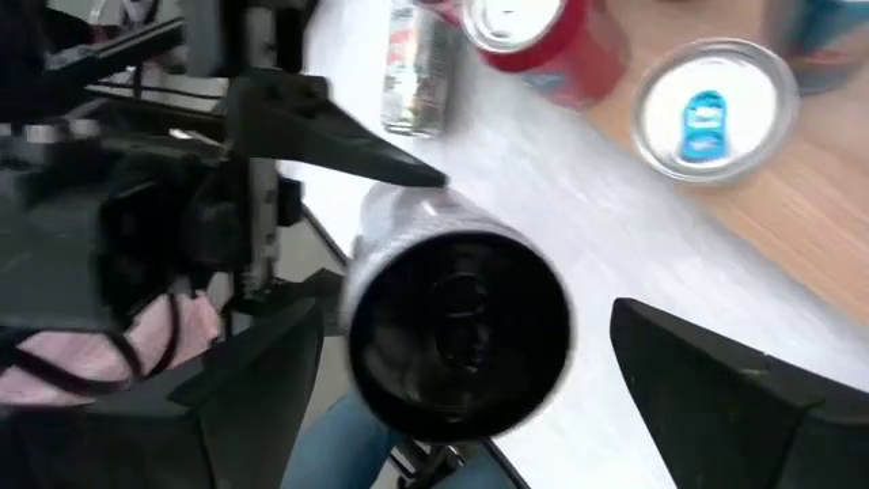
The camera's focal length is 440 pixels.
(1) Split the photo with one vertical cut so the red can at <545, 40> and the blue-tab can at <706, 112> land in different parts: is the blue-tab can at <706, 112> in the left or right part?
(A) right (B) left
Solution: A
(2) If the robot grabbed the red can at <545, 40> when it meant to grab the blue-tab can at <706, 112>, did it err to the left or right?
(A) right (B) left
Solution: B
